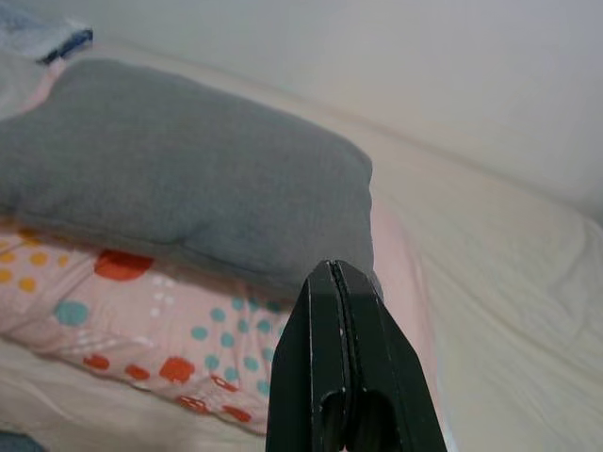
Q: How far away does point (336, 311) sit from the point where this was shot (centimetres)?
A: Depth: 8.1 centimeters.
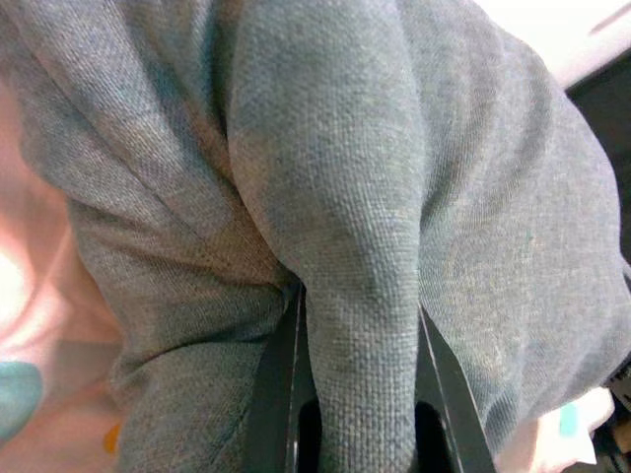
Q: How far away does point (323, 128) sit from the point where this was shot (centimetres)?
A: Depth: 6.2 centimeters.
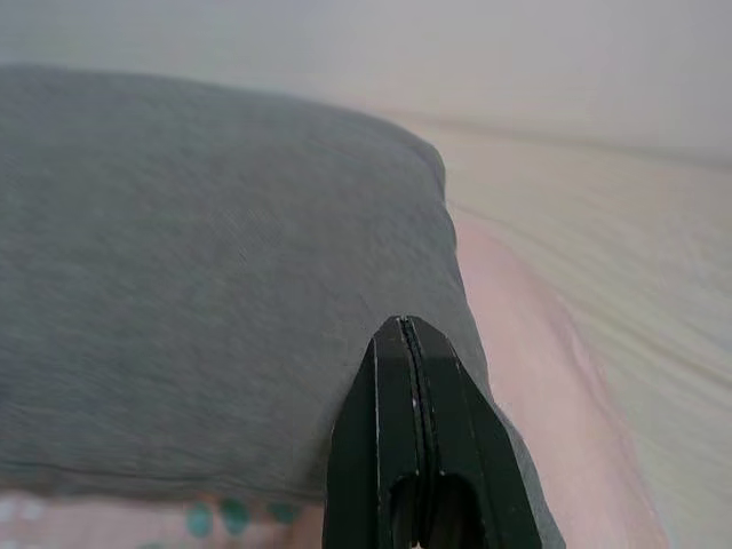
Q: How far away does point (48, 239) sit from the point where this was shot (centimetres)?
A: Depth: 14.6 centimeters.
